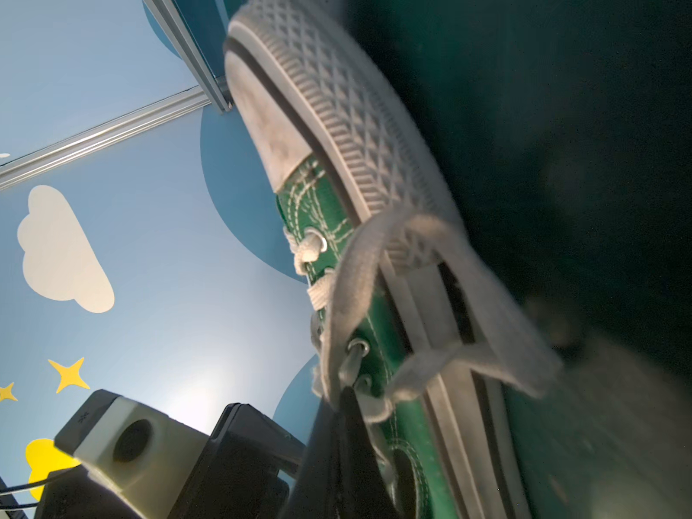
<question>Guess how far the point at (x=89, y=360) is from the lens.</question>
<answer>72.0 cm</answer>
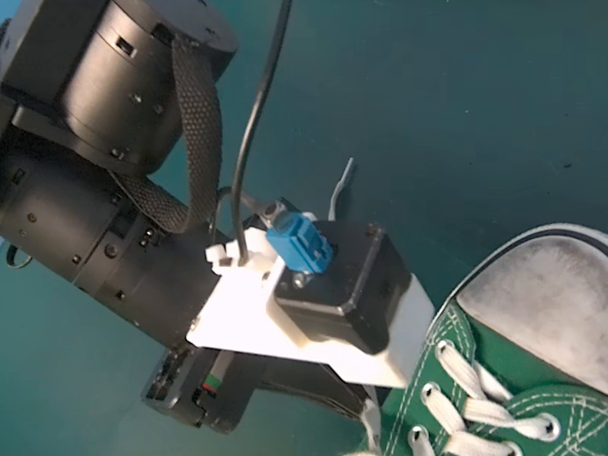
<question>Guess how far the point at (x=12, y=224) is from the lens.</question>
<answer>18.1 cm</answer>
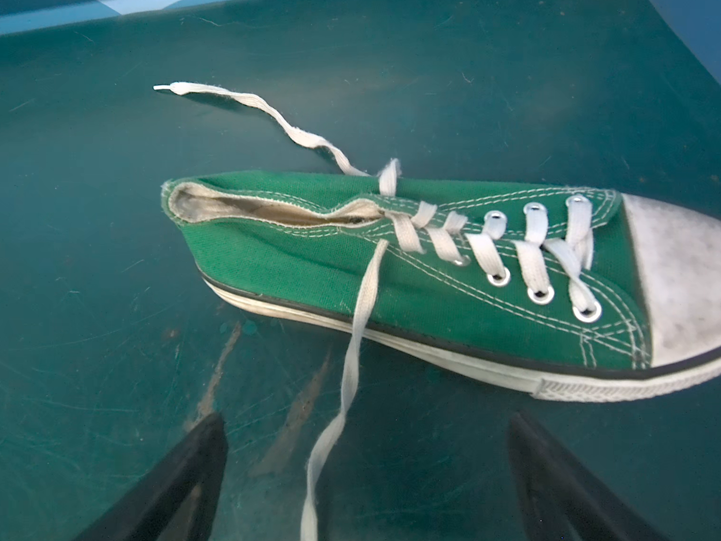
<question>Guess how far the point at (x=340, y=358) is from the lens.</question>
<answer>16.4 cm</answer>
